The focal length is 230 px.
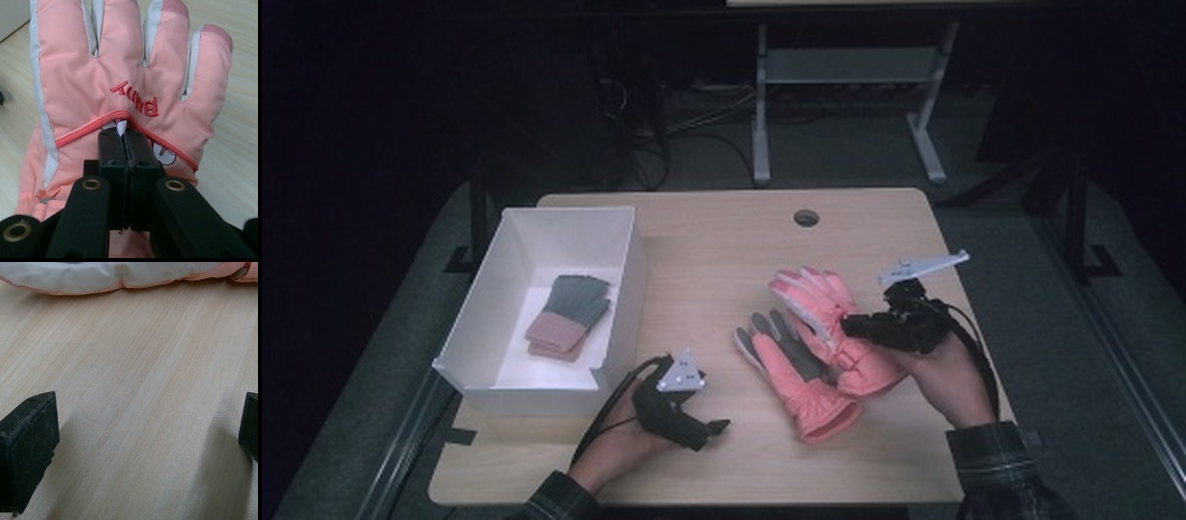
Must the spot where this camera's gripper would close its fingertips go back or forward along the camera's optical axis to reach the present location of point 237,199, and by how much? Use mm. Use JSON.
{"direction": "forward", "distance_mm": 97}

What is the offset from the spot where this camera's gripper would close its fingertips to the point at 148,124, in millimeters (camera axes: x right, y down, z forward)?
(17, -9, 13)

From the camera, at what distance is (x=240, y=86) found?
0.850 ft

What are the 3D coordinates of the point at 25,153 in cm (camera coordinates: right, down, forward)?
(-11.3, 2.7, 24.2)

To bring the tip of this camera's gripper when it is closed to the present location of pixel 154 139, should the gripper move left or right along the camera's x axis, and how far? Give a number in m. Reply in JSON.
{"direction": "right", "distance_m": 0.019}

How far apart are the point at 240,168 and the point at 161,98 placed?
135 millimetres

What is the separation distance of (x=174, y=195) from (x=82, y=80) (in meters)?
0.07

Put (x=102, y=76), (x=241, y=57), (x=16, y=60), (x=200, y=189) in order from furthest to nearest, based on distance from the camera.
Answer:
(x=16, y=60)
(x=241, y=57)
(x=200, y=189)
(x=102, y=76)

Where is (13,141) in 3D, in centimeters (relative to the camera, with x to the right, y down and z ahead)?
(-13.1, 1.4, 25.1)

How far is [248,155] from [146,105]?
146 millimetres

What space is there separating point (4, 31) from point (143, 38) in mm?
298

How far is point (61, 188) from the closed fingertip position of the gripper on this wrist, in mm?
36

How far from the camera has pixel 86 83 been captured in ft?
0.35

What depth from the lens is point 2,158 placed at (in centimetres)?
24.2

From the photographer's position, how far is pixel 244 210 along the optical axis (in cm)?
20.6

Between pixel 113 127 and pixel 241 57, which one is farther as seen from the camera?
pixel 241 57

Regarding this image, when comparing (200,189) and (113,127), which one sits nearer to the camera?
(113,127)

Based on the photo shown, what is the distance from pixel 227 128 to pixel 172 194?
19.0 centimetres

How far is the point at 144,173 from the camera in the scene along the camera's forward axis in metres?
0.08

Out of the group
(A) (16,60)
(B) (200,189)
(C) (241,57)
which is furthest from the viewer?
(A) (16,60)

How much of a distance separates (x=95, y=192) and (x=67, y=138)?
0.167 feet

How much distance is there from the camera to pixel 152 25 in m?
0.13

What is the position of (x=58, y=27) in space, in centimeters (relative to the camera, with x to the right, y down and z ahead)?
(-3.2, -4.7, 10.3)

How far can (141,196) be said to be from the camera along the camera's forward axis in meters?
0.08

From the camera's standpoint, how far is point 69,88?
0.344 feet

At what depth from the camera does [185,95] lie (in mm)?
132

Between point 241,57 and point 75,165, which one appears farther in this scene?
point 241,57
